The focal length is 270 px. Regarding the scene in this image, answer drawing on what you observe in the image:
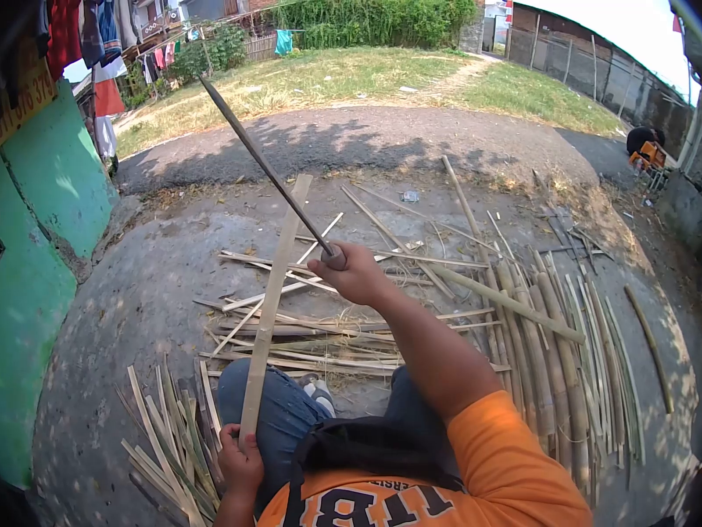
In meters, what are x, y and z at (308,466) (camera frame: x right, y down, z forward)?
(-0.065, 0.291, 0.305)

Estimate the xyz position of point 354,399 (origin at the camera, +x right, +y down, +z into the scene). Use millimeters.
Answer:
(10, 445, 805)

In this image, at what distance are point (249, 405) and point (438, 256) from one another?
3.221 feet

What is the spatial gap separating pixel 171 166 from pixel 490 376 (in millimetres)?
2215

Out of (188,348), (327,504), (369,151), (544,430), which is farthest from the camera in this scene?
(369,151)

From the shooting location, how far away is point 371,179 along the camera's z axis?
148.1cm

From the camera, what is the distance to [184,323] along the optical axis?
0.924 meters

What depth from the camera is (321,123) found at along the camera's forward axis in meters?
1.844

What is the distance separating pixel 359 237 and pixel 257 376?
2.996 feet

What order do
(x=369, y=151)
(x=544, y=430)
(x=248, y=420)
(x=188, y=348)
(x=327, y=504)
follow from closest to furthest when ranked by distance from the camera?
(x=327, y=504) → (x=248, y=420) → (x=544, y=430) → (x=188, y=348) → (x=369, y=151)

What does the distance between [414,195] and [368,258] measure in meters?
1.124

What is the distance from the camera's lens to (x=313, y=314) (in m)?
1.022

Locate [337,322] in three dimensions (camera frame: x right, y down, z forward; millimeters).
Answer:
(-46, 204, 928)

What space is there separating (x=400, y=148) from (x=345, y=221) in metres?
0.696

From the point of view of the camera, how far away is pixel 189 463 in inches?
22.65

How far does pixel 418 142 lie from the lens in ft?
5.342

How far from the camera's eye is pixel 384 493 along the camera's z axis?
0.858 feet

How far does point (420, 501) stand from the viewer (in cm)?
21.1

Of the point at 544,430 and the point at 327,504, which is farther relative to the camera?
the point at 544,430

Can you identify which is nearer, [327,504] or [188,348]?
[327,504]

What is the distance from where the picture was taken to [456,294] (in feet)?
3.332

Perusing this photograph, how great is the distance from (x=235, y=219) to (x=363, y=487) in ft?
4.432
